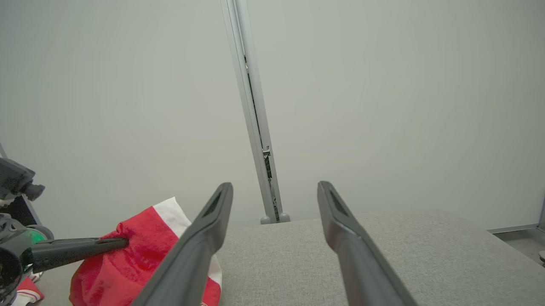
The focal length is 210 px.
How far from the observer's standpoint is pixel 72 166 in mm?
758

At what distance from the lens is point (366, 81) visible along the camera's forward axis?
639 millimetres

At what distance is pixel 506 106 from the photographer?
625 millimetres

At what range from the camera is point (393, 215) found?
1.458 ft

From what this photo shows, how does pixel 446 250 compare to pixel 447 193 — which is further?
pixel 447 193

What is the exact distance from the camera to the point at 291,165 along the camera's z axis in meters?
0.731

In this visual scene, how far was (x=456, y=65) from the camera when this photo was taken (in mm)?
607

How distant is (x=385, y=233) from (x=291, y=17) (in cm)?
62.4

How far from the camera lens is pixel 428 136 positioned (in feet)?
2.198

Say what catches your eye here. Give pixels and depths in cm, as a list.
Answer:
- garment (140, 238): 23.0 cm

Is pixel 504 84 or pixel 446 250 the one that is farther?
pixel 504 84

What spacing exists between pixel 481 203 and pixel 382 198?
35.5 centimetres

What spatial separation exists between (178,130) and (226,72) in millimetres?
250

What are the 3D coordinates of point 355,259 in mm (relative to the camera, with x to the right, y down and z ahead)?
(27, 29, 68)

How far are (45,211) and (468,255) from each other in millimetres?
1329

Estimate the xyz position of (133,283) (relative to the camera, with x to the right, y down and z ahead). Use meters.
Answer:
(-0.137, 0.112, 0.201)

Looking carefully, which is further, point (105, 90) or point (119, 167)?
point (119, 167)

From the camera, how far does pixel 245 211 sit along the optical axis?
78.0 cm
